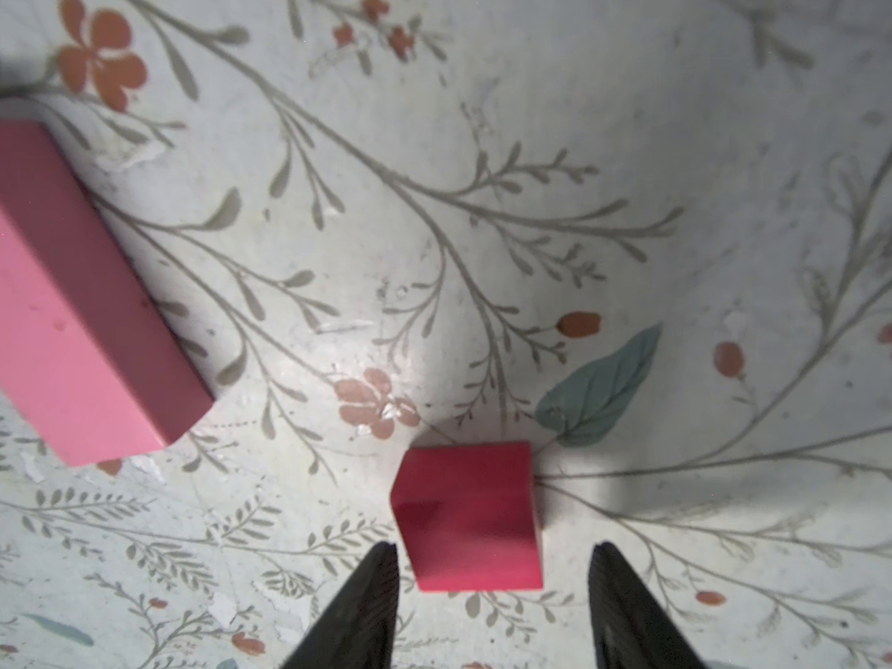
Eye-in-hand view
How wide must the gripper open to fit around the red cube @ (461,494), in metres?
0.03

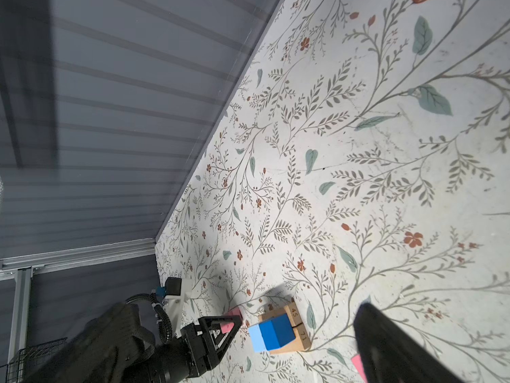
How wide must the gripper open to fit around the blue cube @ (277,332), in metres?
0.04

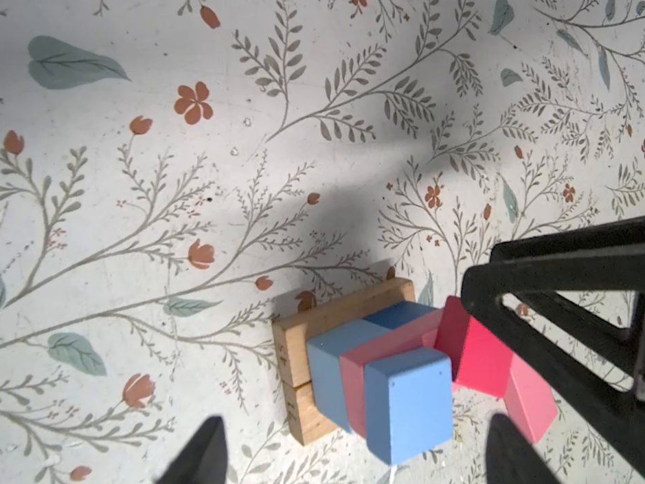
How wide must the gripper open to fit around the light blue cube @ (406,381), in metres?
0.03

